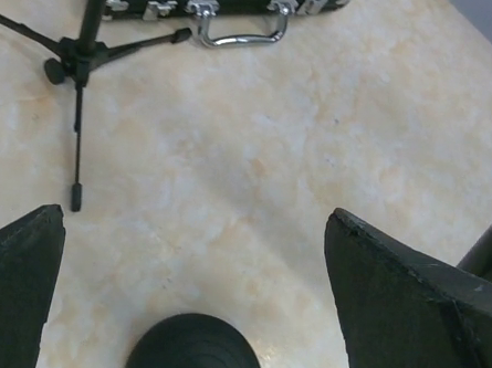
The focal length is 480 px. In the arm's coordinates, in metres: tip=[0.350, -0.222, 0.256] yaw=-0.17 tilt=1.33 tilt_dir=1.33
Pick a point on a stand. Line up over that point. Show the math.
Stand: at (82, 53)
Spot straight below the gripper: (92, 317)
Gap right in the image ≈ -0.033 m
Gap up in the image ≈ 0.192 m
Image right, in the arm's axes = (cos(yaw), sin(yaw)) = (cos(-0.17), sin(-0.17)) = (0.986, -0.169)
Image up, in the arm's axes = (-sin(yaw), cos(yaw)) = (0.169, 0.986)
Move = gap right · image right + gap up · image up = -0.033 · (0.986, -0.169) + 0.192 · (0.169, 0.986) = (0.000, 0.195) m
Target = tip + move = (0.350, -0.222) + (0.000, 0.195) = (0.350, -0.027) m
Distance to move = √(0.000² + 0.195²) = 0.195 m
Lined up before moving (within 0.02 m)? 0.195 ≥ 0.02, so no
